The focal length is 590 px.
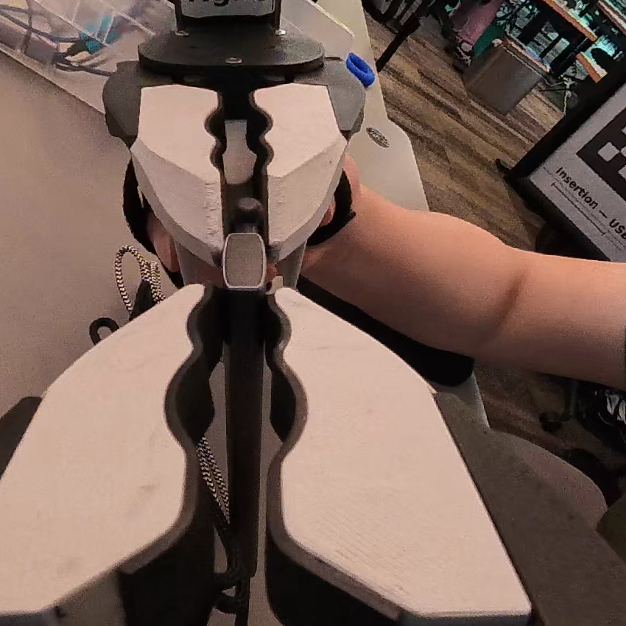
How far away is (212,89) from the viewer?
0.668 ft

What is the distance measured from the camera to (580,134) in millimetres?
872

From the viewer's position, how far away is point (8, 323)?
285 millimetres

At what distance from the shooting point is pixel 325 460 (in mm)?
82

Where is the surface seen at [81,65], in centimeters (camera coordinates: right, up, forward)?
(-16.8, 17.8, 41.5)

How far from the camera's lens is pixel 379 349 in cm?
10.8

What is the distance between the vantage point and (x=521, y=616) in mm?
66

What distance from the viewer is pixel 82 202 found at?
0.371 metres

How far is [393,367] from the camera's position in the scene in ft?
0.338

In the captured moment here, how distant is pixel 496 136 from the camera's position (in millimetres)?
4080
